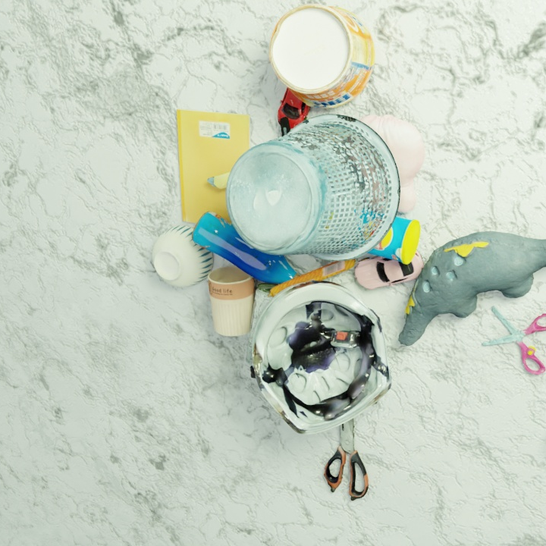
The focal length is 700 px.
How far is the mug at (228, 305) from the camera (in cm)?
127.5
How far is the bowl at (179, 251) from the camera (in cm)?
129.2
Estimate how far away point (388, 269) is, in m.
1.129
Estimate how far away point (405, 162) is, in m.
1.052
